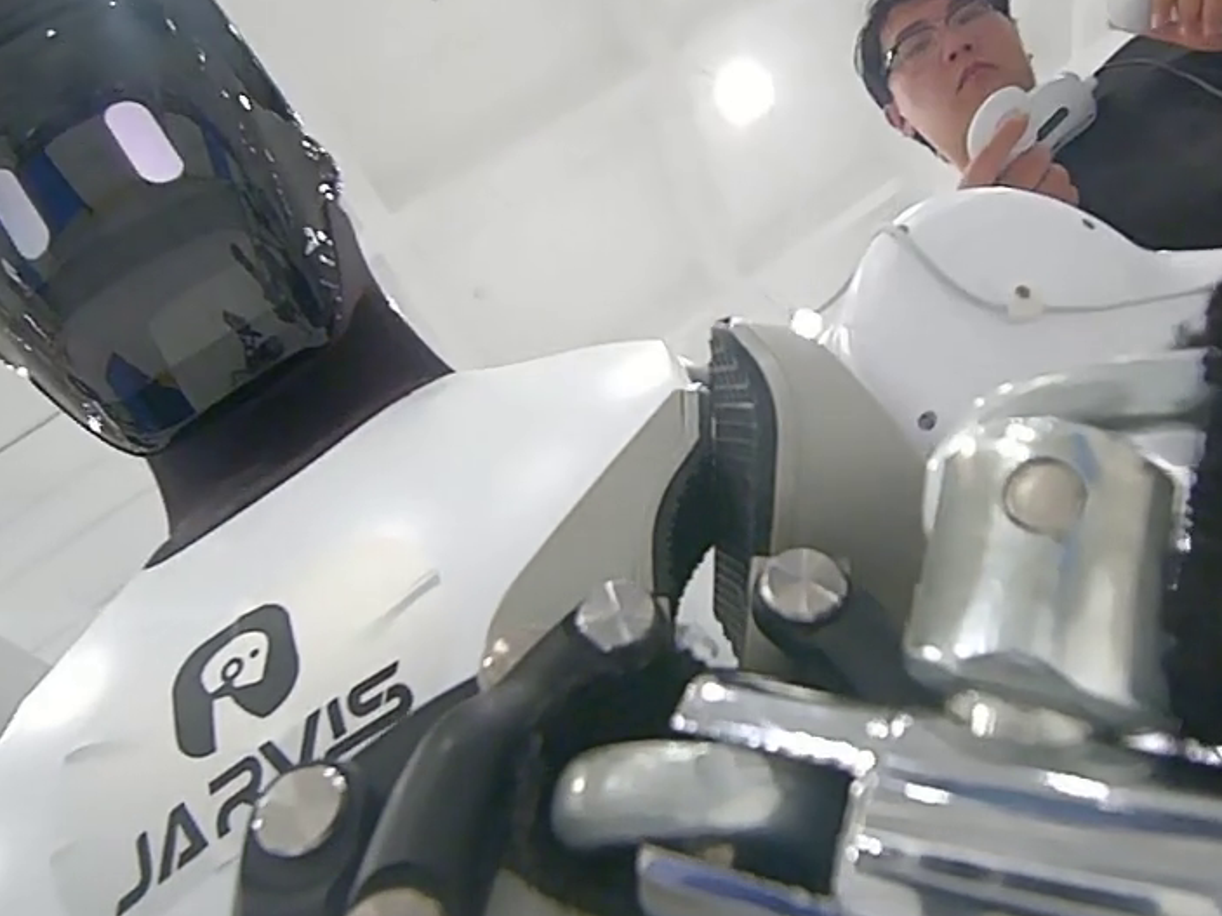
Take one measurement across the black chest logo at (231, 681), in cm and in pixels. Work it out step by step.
True size ≈ 3.2 cm
Endpoints: (172, 721), (295, 639)
Size in pixels = √((295 - 172)² + (721 - 639)²) = 148 px
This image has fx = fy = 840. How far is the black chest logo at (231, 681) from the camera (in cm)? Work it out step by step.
Distance = focal length × true size / size in pixels = 840 × 3.2 / 148 = 18.2 cm
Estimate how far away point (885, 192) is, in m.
4.213
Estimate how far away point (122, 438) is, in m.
0.311
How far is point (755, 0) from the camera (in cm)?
360.2
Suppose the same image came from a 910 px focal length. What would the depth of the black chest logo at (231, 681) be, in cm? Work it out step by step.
Distance = focal length × true size / size in pixels = 910 × 3.2 / 148 = 19.7 cm
